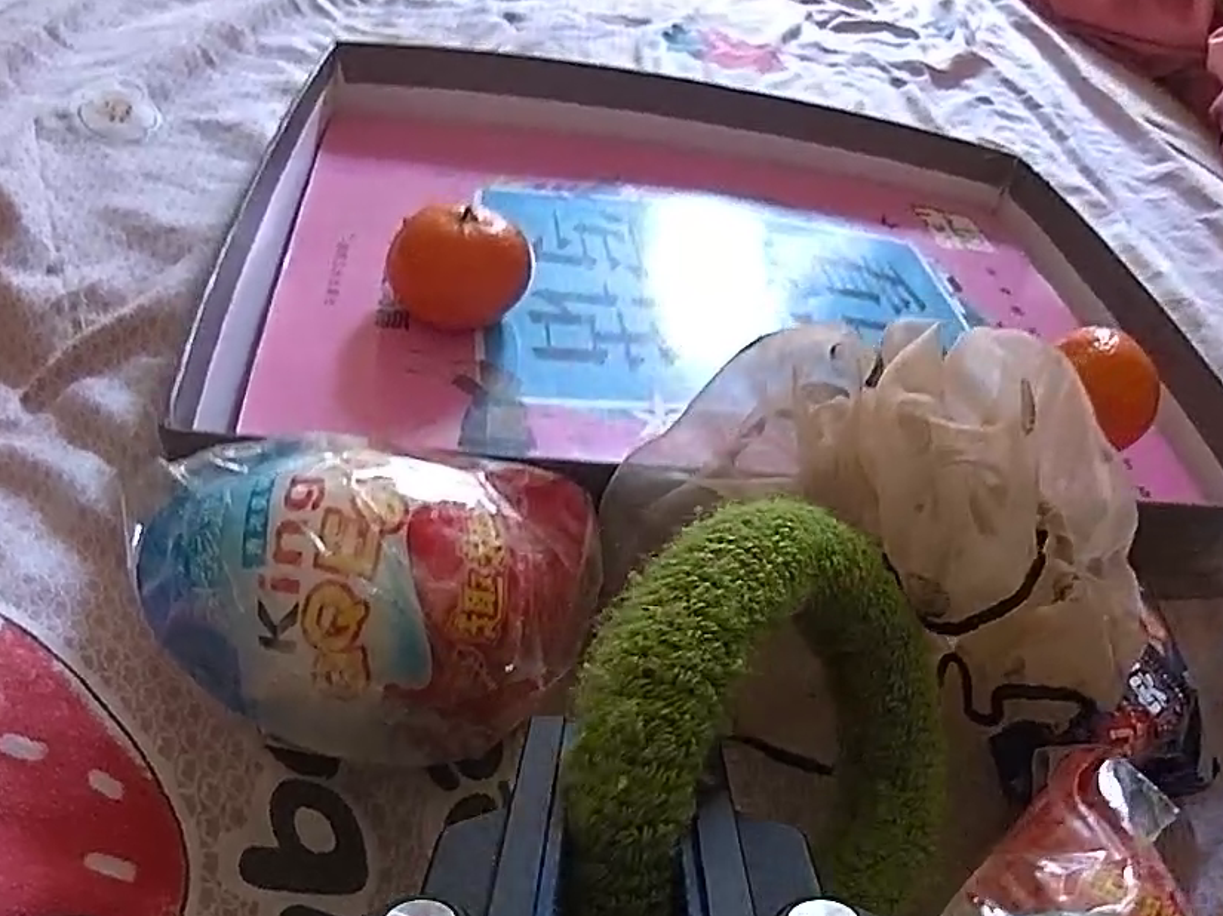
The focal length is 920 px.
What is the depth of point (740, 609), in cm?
10.7
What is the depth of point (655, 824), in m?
0.10
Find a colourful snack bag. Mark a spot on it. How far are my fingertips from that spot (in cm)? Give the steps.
Where the fingertips would meet: at (630, 748), depth ~ 13.1 cm
Colourful snack bag: at (378, 605), depth ~ 12.6 cm
Ahead = object depth - fingertip depth = 12.6 - 13.1 = -0.5 cm
Right of the fingertips ~ -3.6 cm
Down from the fingertips ~ -2.1 cm
Straight-line distance = sqrt(ahead**2 + right**2 + down**2) = sqrt((-0.5)**2 + (-3.6)**2 + (-2.1)**2) = 4.2 cm
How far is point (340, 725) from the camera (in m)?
0.13
